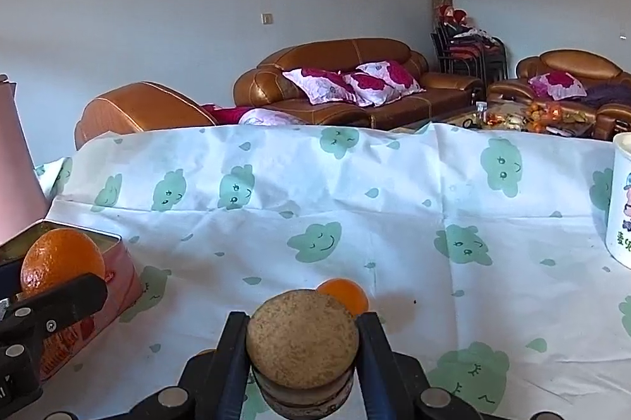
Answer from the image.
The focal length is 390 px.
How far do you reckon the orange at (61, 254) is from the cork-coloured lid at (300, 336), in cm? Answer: Looks like 12.1 cm.
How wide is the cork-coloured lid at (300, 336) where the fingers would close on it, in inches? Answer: About 1.3 in.
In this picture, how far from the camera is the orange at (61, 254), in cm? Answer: Estimated at 15.4 cm.
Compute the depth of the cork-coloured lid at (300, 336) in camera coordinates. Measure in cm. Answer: Looks like 10.7 cm.
